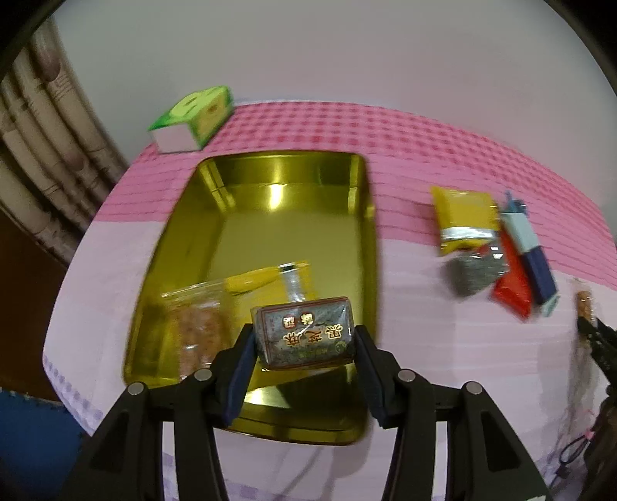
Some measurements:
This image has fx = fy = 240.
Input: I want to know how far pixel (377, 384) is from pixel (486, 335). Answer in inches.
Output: about 6.6 in
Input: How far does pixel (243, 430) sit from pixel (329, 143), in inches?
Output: about 12.8 in
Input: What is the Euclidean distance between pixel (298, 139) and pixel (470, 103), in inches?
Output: about 12.8 in
